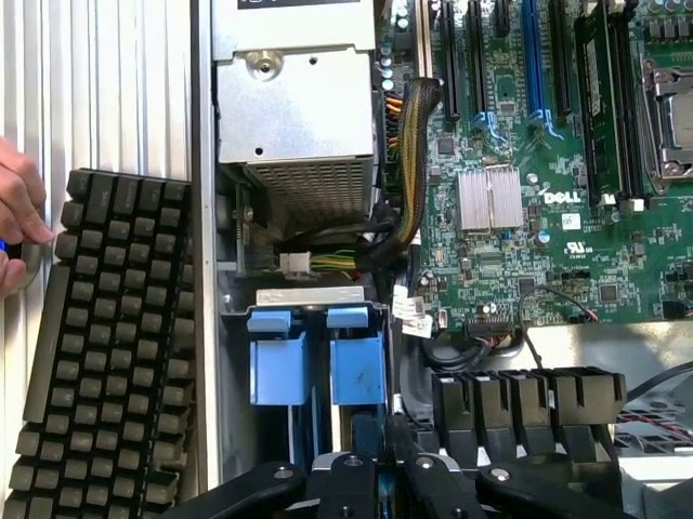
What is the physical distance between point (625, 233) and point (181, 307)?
329mm

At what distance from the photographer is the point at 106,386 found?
305 mm

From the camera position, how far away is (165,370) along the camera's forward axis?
12.29 inches

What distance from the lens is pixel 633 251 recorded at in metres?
0.308

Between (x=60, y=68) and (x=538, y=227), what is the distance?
0.416 metres

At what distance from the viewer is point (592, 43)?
0.991ft

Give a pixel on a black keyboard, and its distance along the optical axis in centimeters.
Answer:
(109,346), 31.2 centimeters

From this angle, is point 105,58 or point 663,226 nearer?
point 663,226

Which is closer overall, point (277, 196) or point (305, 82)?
point (305, 82)

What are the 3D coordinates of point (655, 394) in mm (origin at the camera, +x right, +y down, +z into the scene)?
(217, 91, 295)

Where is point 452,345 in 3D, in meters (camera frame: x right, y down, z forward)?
(0.079, 0.061, 0.317)

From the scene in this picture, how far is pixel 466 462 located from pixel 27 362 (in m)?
0.344

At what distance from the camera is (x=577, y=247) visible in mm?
311

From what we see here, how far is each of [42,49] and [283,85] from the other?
0.323 metres

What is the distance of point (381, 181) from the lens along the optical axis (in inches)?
12.39

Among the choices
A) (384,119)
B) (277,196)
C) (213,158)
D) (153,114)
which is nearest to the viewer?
(213,158)

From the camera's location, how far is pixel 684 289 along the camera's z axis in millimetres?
305

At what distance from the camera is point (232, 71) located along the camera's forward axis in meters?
0.175
